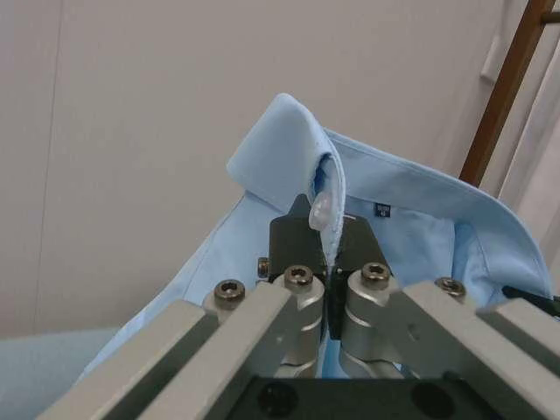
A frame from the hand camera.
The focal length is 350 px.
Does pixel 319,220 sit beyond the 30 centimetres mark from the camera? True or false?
false

